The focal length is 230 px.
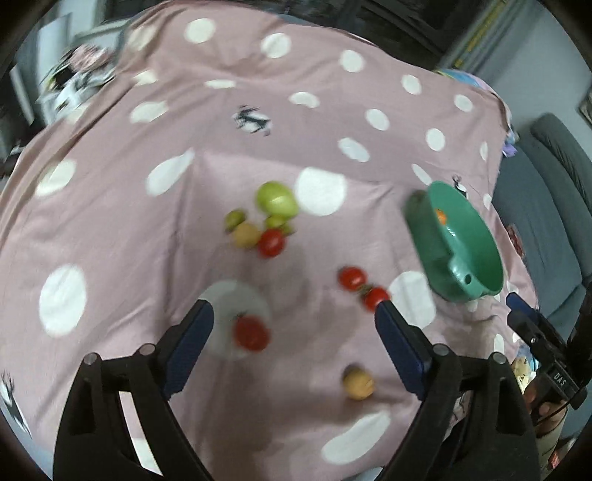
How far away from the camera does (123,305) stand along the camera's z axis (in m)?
0.137

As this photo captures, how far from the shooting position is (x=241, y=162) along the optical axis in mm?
248

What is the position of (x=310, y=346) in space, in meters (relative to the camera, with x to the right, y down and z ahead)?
(0.013, 0.096, 0.192)

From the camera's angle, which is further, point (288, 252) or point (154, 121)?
point (154, 121)

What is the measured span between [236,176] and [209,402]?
0.754 feet

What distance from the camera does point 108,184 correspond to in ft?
0.636

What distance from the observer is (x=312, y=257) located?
247 mm

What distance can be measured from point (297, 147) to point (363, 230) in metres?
0.170

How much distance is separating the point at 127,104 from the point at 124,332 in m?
0.388

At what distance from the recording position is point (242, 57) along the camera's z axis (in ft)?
1.255

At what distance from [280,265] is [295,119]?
307 millimetres

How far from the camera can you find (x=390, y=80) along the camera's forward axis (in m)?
0.478

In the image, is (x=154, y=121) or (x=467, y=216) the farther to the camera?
(x=467, y=216)

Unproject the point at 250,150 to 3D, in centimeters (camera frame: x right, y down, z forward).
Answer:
(-6.0, -12.0, 27.6)

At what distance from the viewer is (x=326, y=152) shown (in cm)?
36.4

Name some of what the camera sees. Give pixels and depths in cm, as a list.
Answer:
- red tomato (252,334): 16.3 cm
- cloth (111,222): 17.8 cm

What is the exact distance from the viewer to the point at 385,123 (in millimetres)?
506

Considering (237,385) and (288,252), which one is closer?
(237,385)
